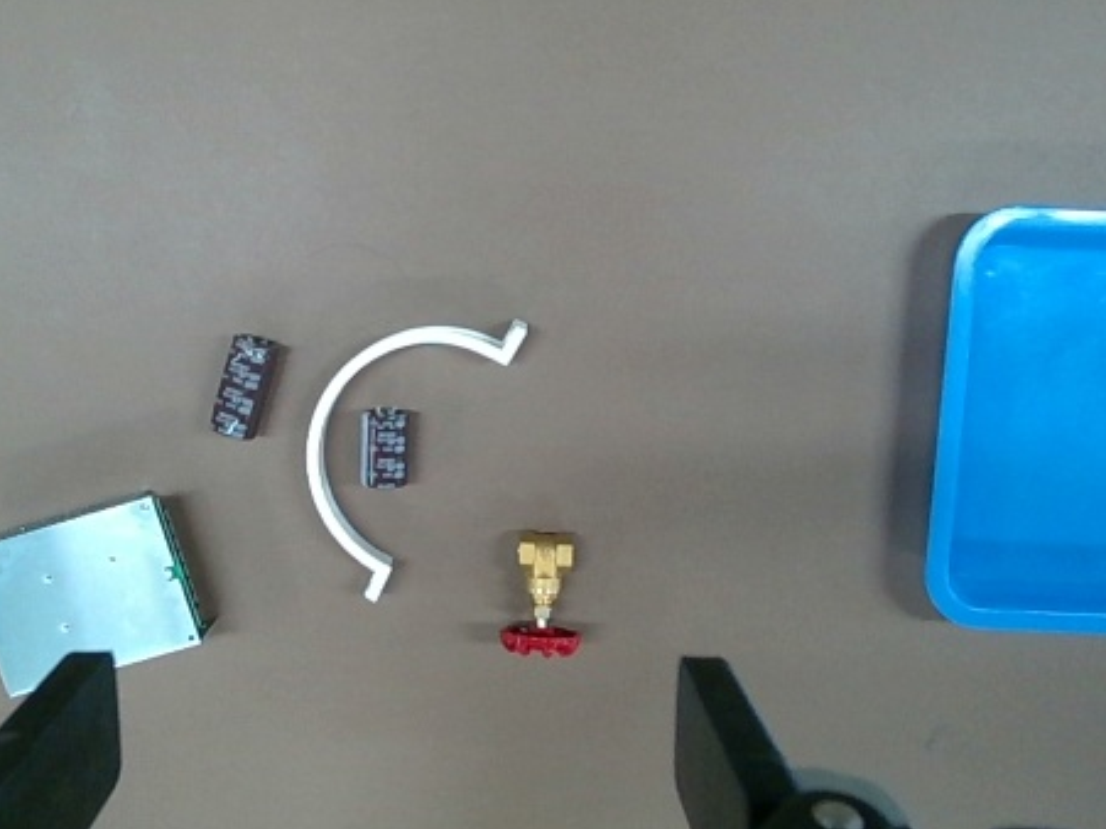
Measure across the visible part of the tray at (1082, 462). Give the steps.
Physical size ≈ 26.0 cm
Opposite edges: (1077, 631), (1095, 212)
Size in pixels = √((1095 − 1077)² + (631 − 212)²) = 419 px
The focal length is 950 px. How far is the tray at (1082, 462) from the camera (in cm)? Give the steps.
Distance from the camera = focal length × physical size / size in pixels = 950 × 26.0 / 419 = 58.9 cm
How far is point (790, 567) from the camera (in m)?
0.618
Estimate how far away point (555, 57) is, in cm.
58.9
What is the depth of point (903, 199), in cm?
59.5
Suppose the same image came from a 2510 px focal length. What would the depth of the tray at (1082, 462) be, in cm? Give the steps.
Distance from the camera = focal length × physical size / size in pixels = 2510 × 26.0 / 419 = 155.8 cm
